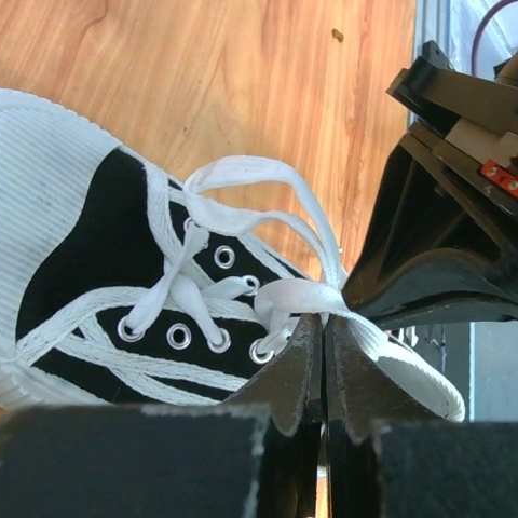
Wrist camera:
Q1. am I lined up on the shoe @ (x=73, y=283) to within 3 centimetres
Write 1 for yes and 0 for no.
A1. 0

